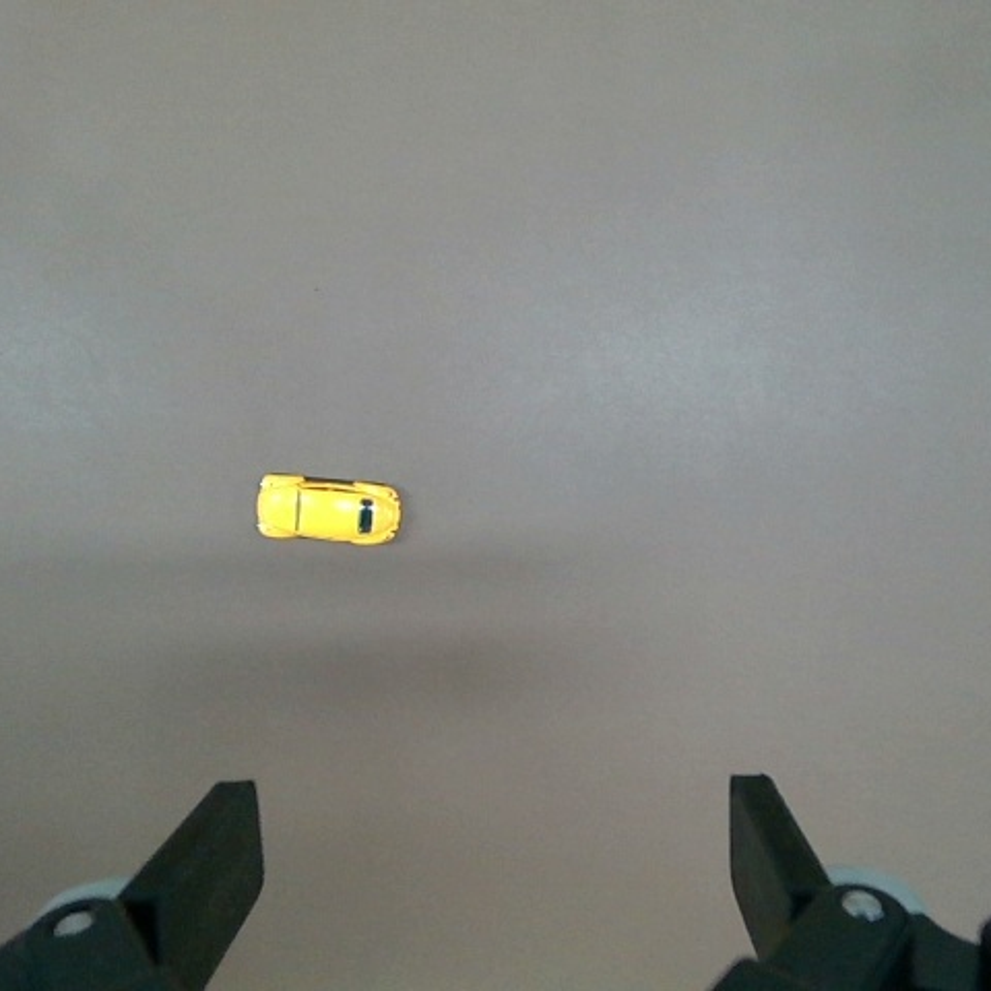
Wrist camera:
The estimate for the length of the car at [329, 508] is 0.11 metres.
The distance from the camera to the car at [329, 508] is 0.58 metres.
To fit around the car at [329, 508], the fingers should spread 0.04 metres.
